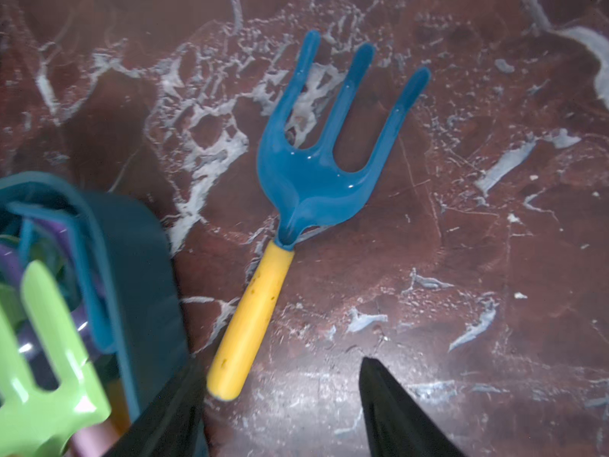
the storage box at (142,277) L/R of the fingertips:
left
the rake at (289,237) left-right offset from the gripper axis:
right: 0.004 m
forward gap from fingertips along the tool axis to the rake at (289,237):
0.070 m
fingertip plane to the storage box at (142,277):
0.060 m
